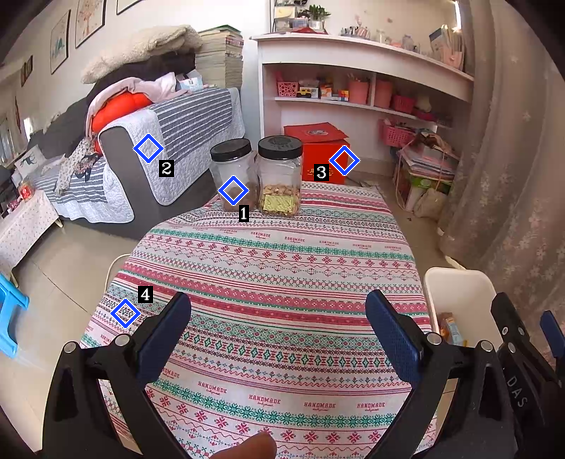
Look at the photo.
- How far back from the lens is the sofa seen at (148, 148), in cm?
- ~49.8cm.
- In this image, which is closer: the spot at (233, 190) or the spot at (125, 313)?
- The spot at (125, 313).
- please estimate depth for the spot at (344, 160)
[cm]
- ~89.4cm.
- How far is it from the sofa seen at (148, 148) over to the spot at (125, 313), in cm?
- ~43.8cm.
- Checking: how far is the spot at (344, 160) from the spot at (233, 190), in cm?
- ~61.7cm.
